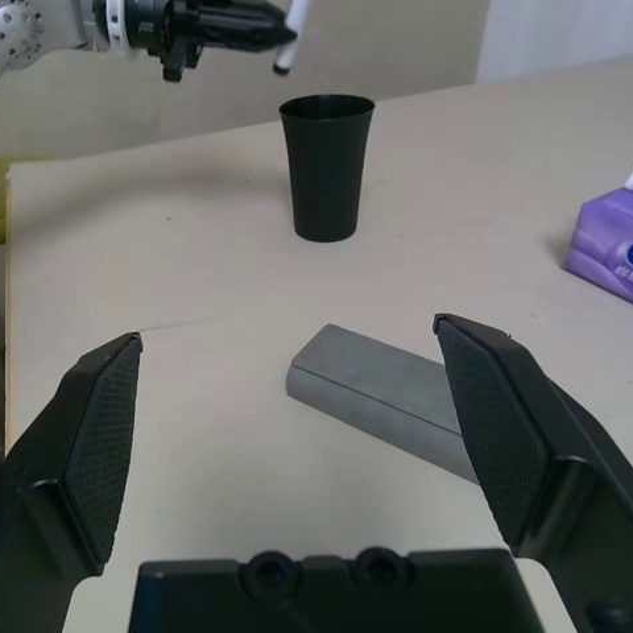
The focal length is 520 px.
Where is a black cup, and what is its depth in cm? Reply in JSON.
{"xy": [327, 125], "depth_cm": 42.0}
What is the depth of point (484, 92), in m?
0.85
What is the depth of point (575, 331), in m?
0.37
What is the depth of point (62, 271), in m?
0.49
